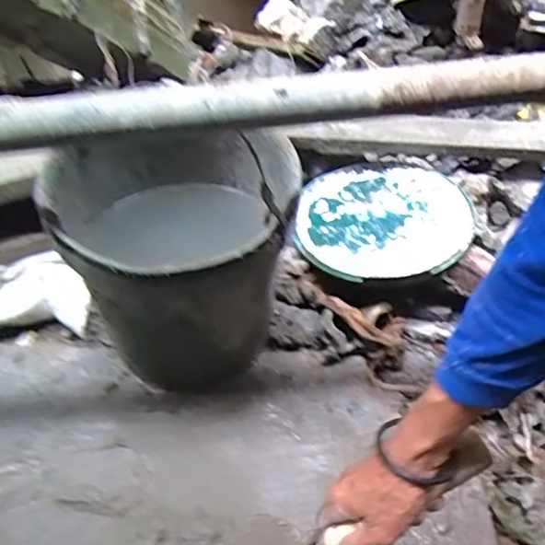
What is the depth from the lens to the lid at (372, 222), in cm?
100.7
